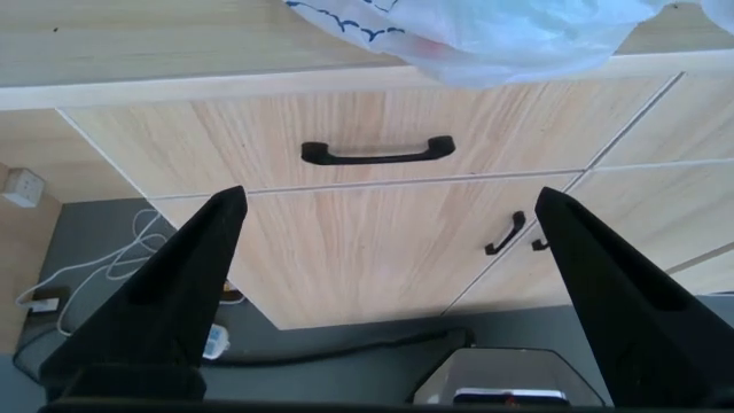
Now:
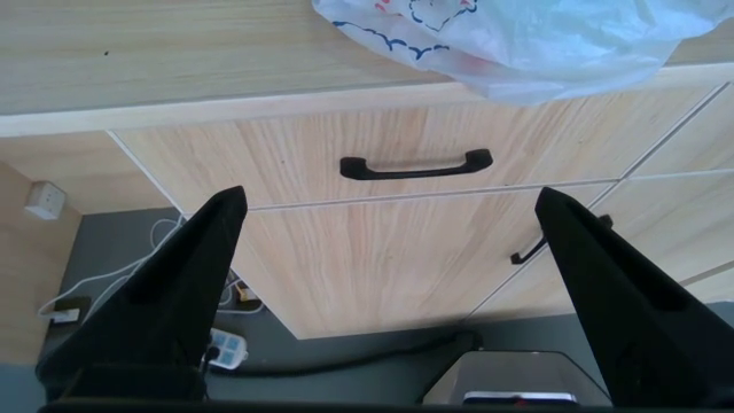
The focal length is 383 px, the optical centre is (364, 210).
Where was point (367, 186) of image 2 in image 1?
[332, 172]
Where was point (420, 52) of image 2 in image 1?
[373, 34]
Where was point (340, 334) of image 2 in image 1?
[321, 325]
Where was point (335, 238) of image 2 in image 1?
[305, 225]
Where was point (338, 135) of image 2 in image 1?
[297, 119]
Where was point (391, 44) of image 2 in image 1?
[343, 25]
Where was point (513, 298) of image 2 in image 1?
[492, 290]
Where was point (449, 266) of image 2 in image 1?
[424, 256]
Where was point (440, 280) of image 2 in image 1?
[417, 271]
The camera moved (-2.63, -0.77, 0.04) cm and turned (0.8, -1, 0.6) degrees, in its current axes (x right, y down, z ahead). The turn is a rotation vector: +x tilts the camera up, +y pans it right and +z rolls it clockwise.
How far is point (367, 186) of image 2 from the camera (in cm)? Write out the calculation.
Match in image 1: (332, 172)
Lens distortion: small
Corrected for the turn = (332, 172) rotated by (-0.8, 1, -0.6) degrees = (338, 178)
Disparity in x = 338 - 367 = -29 px
Pixels from centre = 338 - 364 = -26 px
Depth = (focal length * move right - pixels from centre * move ahead) / disparity = (383 * (-2.63) - (-26) * 0.04) / (-29) = (-1007.29 - (-1.04)) / (-29) = -1006.25 / (-29) = 34.7 cm
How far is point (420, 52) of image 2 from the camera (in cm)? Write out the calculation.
Match in image 1: (373, 34)
Lens distortion: small
Corrected for the turn = (373, 34) rotated by (-0.8, 1, -0.6) degrees = (378, 40)
Disparity in x = 378 - 420 = -42 px
Pixels from centre = 378 - 364 = 14 px
Depth = (focal length * move right - pixels from centre * move ahead) / disparity = (383 * (-2.63) - 14 * 0.04) / (-42) = (-1007.29 - 0.56) / (-42) = -1007.85 / (-42) = 24.0 cm
